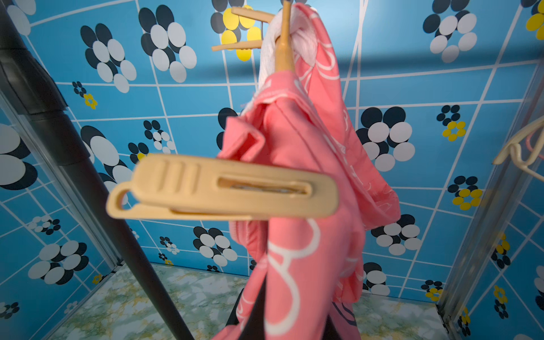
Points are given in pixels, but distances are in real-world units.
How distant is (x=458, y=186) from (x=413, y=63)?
27.4 cm

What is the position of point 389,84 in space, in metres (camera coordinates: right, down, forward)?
(0.203, -0.146, 0.362)

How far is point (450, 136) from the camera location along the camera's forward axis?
37.8cm

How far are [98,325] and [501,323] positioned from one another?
1.043 metres

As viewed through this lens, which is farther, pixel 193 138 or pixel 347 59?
pixel 193 138

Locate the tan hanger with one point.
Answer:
(284,44)

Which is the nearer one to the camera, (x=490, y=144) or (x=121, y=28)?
(x=490, y=144)

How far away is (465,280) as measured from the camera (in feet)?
1.588

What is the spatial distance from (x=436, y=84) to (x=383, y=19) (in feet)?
0.477

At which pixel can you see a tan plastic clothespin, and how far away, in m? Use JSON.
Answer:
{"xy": [223, 188], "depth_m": 0.051}

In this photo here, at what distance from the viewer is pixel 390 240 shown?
0.514 m

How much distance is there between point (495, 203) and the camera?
396 mm

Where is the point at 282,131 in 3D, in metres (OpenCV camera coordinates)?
(0.000, -0.011, 0.064)

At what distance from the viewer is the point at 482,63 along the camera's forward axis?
12.66 inches

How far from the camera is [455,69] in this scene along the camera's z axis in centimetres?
33.3

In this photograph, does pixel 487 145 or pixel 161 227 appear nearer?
pixel 487 145

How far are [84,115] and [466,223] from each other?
102.7 cm

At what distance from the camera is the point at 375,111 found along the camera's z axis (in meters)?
0.387

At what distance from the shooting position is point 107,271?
765 mm
